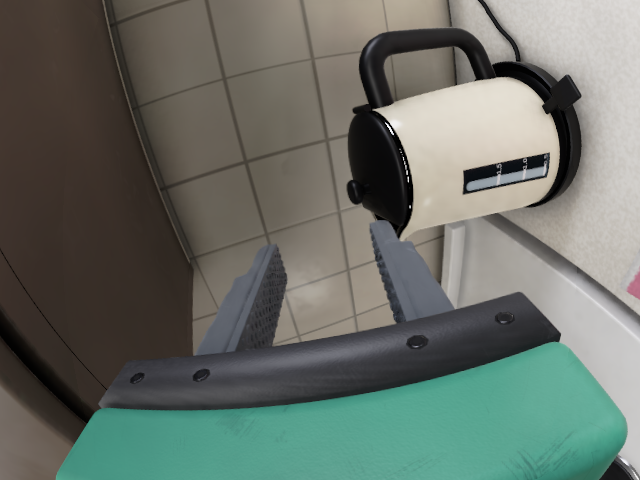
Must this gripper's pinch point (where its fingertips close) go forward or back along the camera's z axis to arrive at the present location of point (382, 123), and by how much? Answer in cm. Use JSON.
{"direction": "forward", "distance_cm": 6.7}

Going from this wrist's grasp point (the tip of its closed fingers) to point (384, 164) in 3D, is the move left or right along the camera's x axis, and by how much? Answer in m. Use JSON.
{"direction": "right", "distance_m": 0.049}

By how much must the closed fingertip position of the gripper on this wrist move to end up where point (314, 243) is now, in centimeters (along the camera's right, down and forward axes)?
(-1.2, -0.2, 29.9)

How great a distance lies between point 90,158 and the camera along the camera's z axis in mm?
193

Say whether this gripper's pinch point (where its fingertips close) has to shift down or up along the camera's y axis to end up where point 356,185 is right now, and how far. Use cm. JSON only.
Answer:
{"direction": "up", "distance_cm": 5.6}

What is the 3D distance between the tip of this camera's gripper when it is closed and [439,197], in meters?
0.129

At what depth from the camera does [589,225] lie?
0.278m

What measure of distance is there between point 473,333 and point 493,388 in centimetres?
1.7

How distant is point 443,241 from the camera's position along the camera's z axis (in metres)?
0.567

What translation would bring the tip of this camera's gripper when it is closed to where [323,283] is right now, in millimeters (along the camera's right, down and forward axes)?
(2, 63, 341)

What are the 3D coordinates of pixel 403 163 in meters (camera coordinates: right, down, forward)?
(0.065, -0.060, 0.246)

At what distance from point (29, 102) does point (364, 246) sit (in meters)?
0.467

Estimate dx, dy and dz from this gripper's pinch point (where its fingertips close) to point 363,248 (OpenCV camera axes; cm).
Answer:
(6.5, 0.6, 33.1)

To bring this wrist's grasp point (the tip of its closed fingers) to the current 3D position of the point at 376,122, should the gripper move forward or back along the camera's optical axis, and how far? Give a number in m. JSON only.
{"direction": "forward", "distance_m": 0.070}

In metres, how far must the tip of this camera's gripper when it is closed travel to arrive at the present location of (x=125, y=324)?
0.142

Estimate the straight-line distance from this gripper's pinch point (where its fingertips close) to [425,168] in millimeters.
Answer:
120

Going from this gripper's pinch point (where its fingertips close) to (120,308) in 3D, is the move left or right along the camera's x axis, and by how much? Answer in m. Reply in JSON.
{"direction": "left", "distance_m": 0.136}

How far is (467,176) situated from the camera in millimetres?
254

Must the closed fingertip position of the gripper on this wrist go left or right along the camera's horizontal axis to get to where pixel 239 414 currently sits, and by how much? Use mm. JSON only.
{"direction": "left", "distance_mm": 20}

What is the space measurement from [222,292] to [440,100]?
0.391 meters
